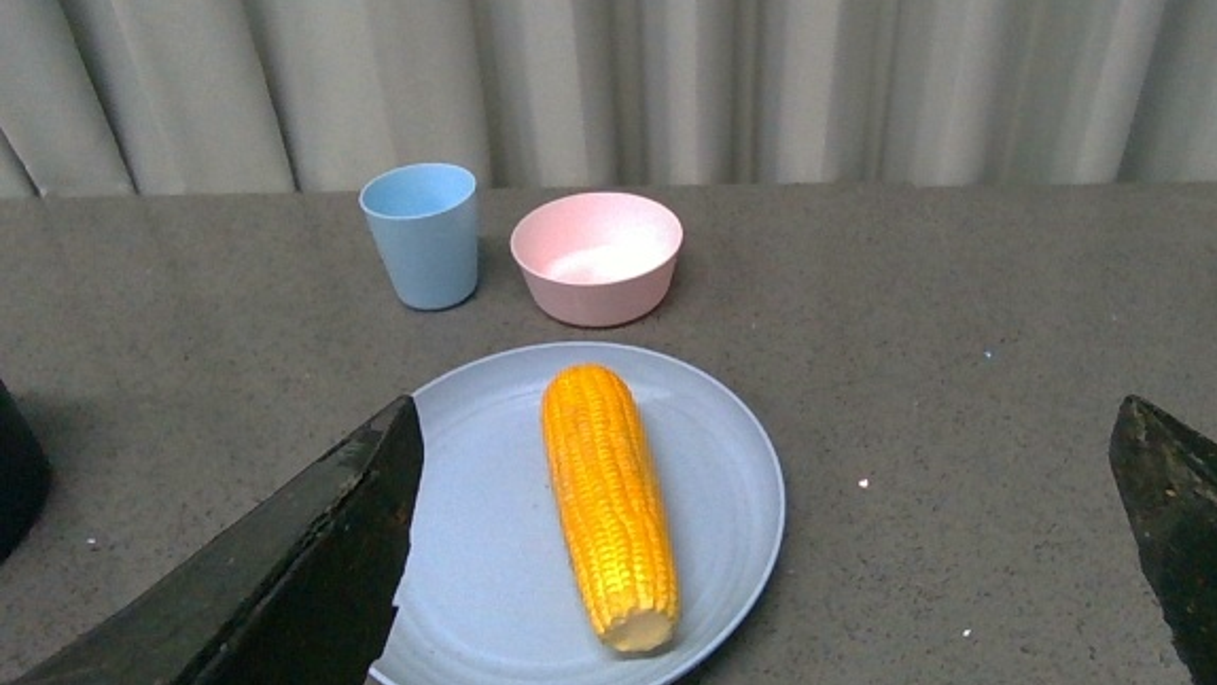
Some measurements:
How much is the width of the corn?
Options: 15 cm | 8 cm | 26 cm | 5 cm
5 cm
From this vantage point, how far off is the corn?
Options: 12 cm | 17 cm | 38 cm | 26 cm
38 cm
